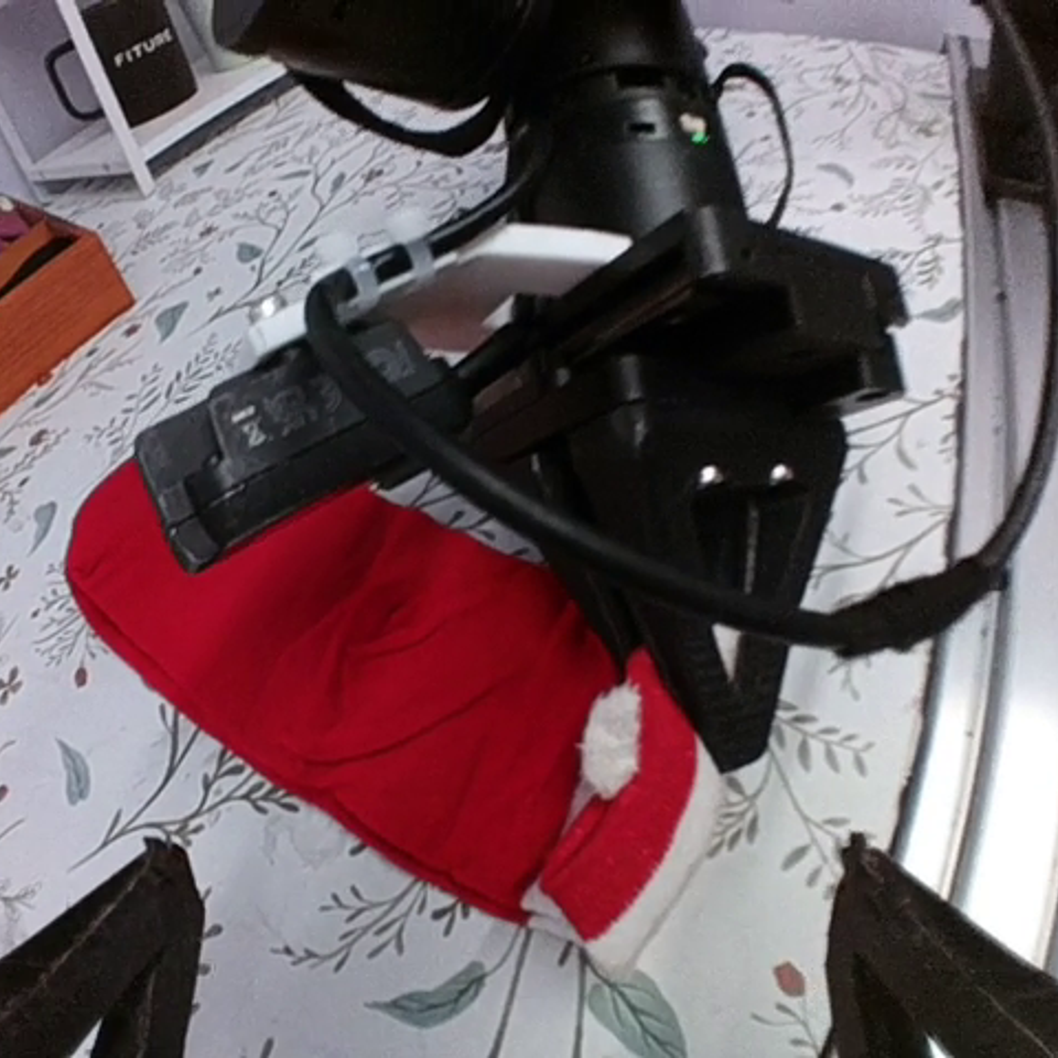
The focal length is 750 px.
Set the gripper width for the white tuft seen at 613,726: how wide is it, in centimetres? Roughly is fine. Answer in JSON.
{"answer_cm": 1}
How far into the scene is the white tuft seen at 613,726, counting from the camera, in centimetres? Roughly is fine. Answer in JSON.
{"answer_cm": 14}
